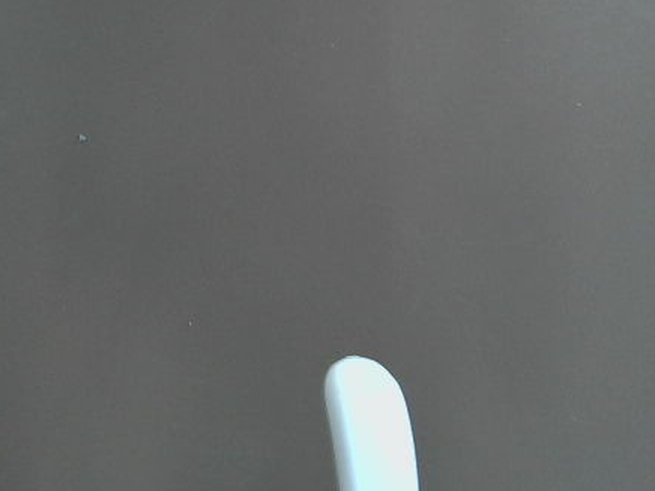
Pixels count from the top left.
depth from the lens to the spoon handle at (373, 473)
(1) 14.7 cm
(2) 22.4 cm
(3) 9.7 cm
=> 1
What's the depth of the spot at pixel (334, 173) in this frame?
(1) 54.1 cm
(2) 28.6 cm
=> 2
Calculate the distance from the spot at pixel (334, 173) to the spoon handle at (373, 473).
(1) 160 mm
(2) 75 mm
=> 1
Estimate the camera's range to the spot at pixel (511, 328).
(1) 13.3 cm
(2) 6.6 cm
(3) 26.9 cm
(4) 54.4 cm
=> 3
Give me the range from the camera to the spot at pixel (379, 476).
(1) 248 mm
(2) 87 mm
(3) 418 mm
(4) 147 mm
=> 4
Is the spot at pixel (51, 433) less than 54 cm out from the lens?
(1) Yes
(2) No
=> 1
